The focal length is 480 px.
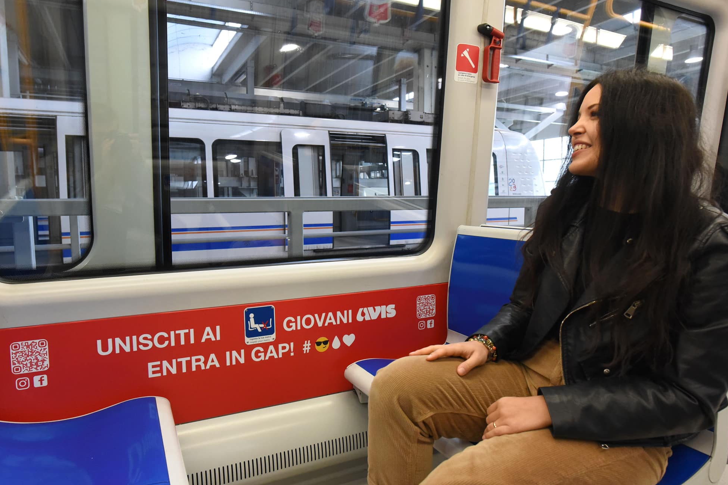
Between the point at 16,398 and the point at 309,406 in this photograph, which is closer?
the point at 16,398

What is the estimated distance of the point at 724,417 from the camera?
119cm

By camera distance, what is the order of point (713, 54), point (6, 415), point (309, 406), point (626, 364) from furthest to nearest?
point (713, 54) > point (309, 406) > point (6, 415) > point (626, 364)

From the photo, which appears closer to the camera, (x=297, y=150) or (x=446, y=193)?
(x=446, y=193)

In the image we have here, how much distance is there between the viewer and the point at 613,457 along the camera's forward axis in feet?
3.23

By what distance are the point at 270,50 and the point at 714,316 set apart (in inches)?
68.2

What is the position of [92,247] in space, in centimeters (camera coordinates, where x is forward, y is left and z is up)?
(154, 88, -2)

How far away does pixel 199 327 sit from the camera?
5.32 ft

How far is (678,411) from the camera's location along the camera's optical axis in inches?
37.6

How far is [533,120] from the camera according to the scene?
14.3 ft

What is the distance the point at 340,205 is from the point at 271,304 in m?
0.78

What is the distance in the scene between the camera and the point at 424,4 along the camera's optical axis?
2.01 m

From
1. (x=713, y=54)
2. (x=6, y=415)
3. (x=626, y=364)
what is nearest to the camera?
(x=626, y=364)

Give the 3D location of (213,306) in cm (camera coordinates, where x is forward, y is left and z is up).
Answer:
(164, 52, -22)

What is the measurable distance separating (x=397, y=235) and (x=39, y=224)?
1387mm

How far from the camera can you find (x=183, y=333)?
160 centimetres

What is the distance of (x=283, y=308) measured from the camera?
176cm

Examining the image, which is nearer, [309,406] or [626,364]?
[626,364]

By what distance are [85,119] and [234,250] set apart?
648 mm

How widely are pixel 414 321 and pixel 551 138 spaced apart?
10.9 feet

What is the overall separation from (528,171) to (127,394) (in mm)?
6328

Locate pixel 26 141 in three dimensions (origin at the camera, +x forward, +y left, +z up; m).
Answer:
(1.44, 1.03, 0.31)

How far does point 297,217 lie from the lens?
2.29 meters
